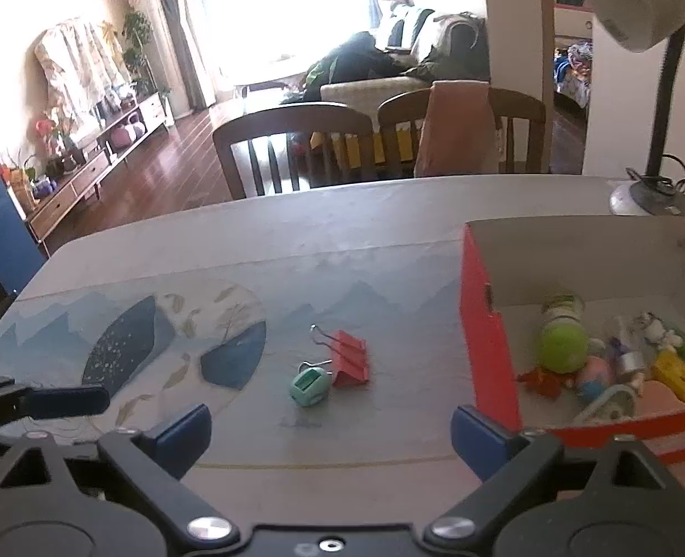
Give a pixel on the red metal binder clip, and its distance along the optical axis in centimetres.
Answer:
[352, 362], 36.1 centimetres
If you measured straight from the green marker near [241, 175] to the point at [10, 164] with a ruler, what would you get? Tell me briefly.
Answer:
This photo doesn't show any green marker.
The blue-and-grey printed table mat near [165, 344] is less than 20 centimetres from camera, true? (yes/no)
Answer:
no
